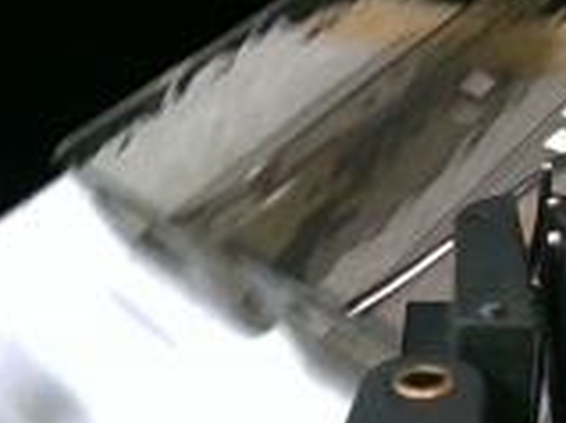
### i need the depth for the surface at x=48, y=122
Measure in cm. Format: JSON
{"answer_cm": 116.5}

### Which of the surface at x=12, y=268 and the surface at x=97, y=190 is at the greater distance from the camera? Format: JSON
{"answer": "surface at x=12, y=268"}

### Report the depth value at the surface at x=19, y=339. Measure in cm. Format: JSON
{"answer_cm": 48.3}

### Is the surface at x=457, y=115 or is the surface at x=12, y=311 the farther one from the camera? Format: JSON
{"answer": "surface at x=12, y=311"}

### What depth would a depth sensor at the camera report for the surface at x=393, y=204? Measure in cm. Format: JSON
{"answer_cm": 40.9}

